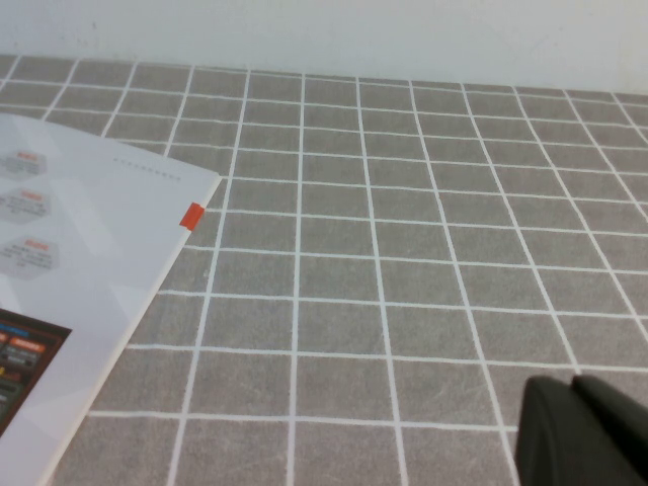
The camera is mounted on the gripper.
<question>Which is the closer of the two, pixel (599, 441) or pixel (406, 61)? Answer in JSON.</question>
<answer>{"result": "pixel (599, 441)"}</answer>
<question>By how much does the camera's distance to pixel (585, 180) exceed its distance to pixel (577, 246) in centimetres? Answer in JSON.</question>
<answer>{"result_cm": 6.3}</answer>
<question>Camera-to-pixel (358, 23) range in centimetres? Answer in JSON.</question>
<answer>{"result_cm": 52.9}</answer>
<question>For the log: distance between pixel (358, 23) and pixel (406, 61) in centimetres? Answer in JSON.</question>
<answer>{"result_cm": 5.6}</answer>
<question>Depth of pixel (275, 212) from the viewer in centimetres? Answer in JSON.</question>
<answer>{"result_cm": 39.8}</answer>
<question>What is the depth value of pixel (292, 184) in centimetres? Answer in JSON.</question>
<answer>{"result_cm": 42.4}</answer>
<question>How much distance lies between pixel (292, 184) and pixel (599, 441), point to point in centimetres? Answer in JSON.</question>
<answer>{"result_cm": 34.9}</answer>
